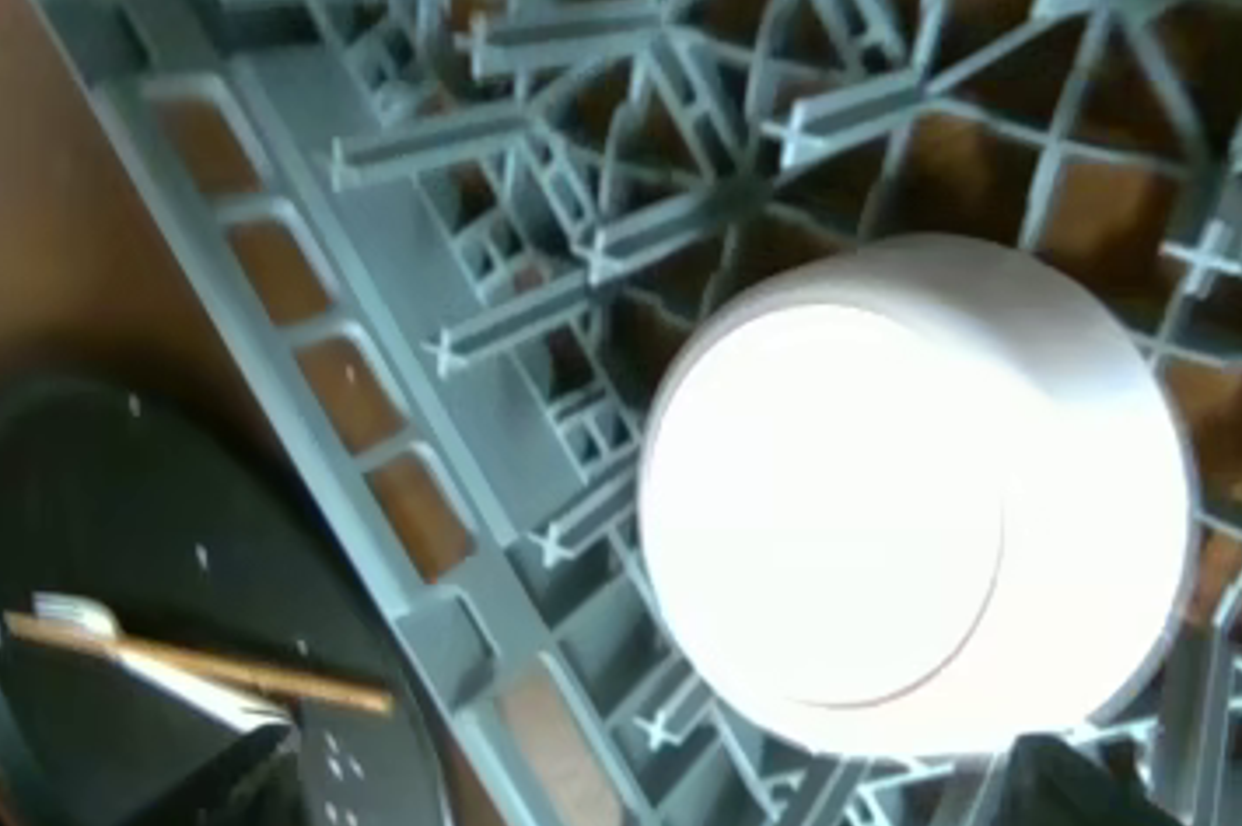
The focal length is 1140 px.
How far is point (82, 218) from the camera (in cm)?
48.2
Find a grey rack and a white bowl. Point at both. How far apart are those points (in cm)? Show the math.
Grey rack: pixel (502, 215), depth ≈ 34.8 cm
White bowl: pixel (914, 481), depth ≈ 22.7 cm
Difference across the image ≈ 12.1 cm
Depth difference = 34.8 − 22.7 = 12.1 cm
Straight-line distance = √(difference across the image² + depth difference²) = √(12.1² + 12.1²) = 17.1 cm
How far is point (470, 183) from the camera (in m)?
0.36
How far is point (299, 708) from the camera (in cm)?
50.6
